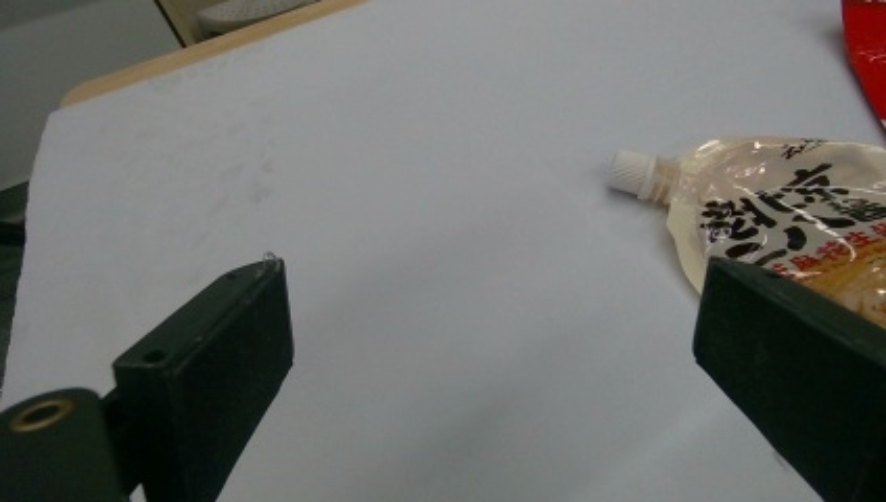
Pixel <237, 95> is 0 millimetres above the table.
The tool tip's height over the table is 62 millimetres.
